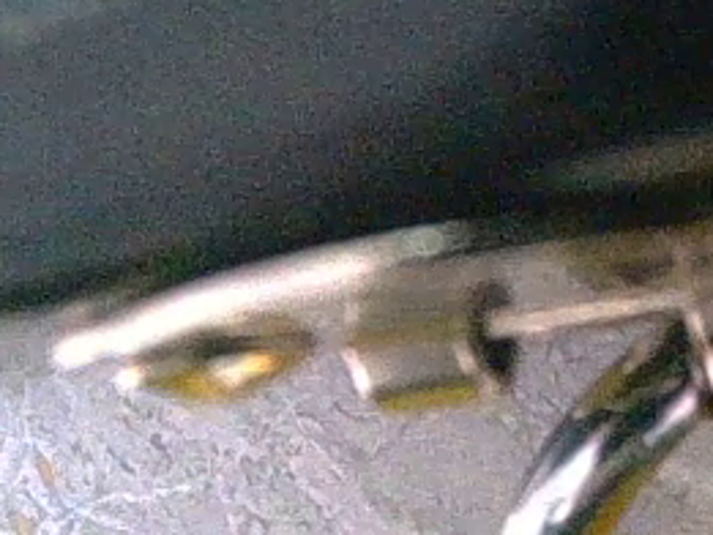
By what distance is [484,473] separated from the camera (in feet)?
0.356

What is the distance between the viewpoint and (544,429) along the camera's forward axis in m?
0.104

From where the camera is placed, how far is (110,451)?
0.137 m

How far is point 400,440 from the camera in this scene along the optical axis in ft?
0.373

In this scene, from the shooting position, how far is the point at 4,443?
148mm

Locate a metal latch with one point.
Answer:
[479, 317]

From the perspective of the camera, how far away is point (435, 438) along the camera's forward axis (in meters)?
0.111

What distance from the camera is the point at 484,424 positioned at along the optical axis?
0.108m

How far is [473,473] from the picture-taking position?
10.9cm
